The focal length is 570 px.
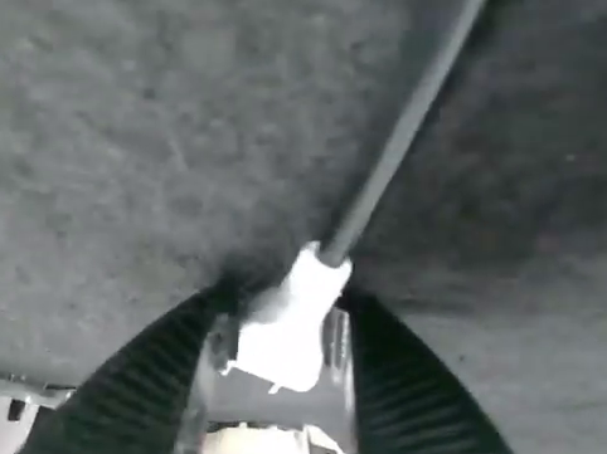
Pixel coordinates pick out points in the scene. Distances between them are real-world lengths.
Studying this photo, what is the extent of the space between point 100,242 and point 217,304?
0.090ft

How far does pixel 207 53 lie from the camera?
0.069 m

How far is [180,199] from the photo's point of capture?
9.9cm

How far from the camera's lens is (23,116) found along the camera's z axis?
0.086m

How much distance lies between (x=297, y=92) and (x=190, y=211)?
0.038 m

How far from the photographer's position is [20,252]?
13.0cm

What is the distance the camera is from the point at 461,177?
0.271ft

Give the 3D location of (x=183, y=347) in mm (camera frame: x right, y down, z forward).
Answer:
(-23, 23, 107)

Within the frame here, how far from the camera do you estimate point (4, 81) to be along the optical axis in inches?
3.14

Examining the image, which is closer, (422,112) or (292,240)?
(422,112)

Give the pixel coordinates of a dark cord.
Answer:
[412,99]

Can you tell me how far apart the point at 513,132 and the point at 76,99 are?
6.0 centimetres

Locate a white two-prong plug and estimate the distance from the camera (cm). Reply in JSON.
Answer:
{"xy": [286, 315], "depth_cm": 11.9}

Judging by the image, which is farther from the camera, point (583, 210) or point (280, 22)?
point (583, 210)

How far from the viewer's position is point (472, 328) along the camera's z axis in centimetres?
12.5

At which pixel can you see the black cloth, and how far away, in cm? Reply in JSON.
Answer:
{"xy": [85, 94], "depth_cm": 7.9}

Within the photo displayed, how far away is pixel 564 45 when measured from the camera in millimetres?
62

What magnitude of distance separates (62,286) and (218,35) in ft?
0.325

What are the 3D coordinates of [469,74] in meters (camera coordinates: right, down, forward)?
(0.019, -0.018, 0.067)

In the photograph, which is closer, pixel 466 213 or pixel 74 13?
pixel 74 13
